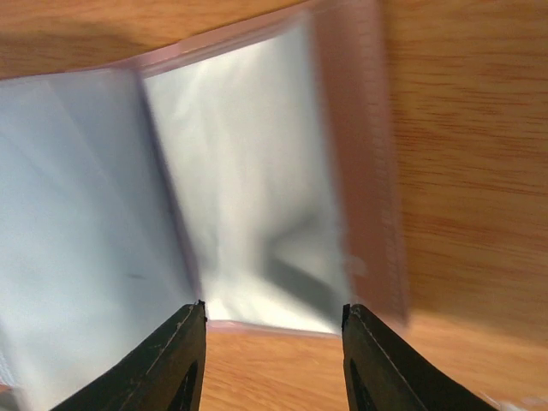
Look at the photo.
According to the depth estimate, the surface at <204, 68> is 10.7 centimetres from the camera.
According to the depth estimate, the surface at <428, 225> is 10.1 centimetres from the camera.
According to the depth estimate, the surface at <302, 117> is 10.3 centimetres from the camera.
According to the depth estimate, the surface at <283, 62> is 10.0 centimetres from the camera.
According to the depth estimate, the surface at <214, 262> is 12.6 centimetres from the camera.
